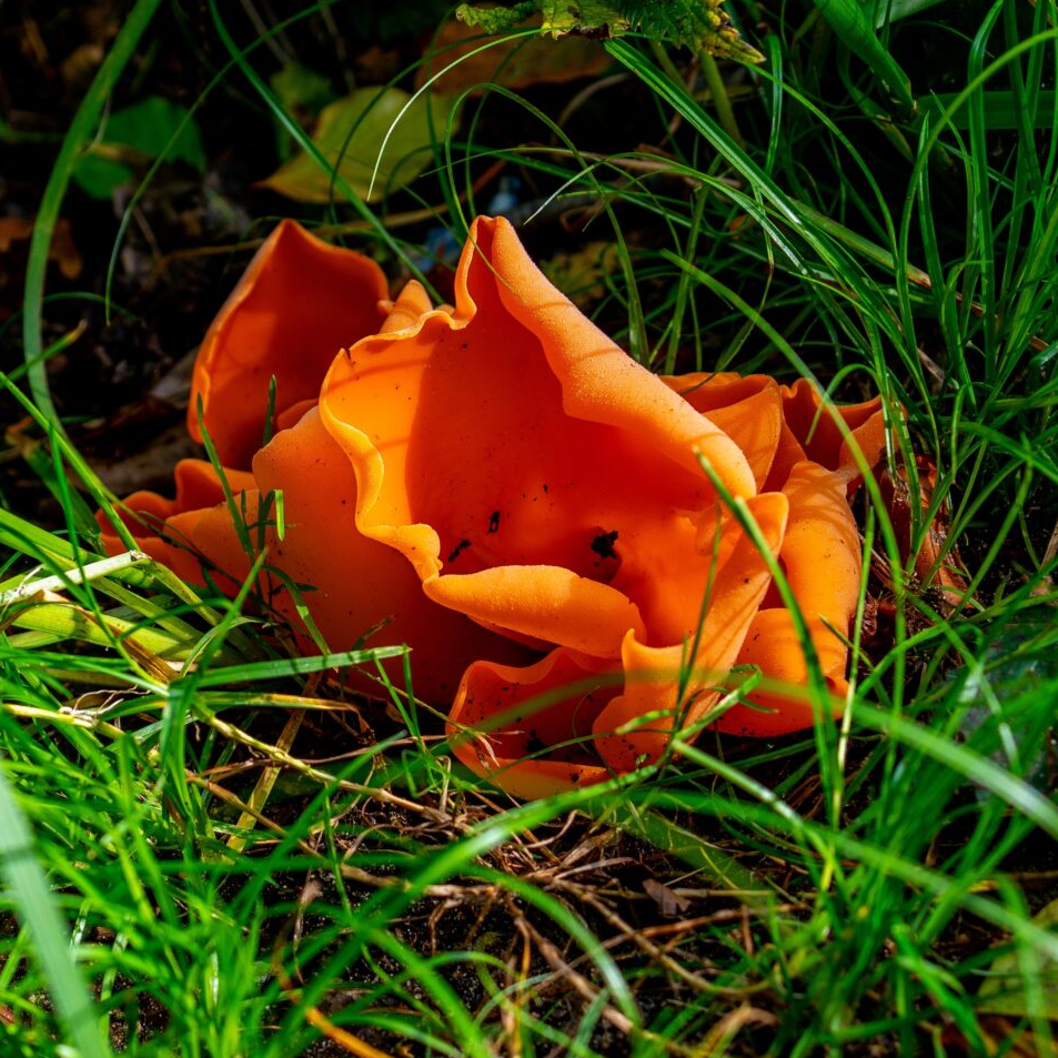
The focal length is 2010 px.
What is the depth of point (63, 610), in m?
0.371
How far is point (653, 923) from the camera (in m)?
0.332
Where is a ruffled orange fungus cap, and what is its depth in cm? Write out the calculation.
Pixel: (516, 507)
Edge pixels: (192, 388), (846, 632)
Apparent size = √((846 − 192)² + (632 − 388)²) = 698 px
True size ≈ 12.2 cm
Distance = focal length × true size ÷ apparent size = 2010 × 12.2 ÷ 698 = 35.1 cm
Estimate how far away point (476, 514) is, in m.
0.360
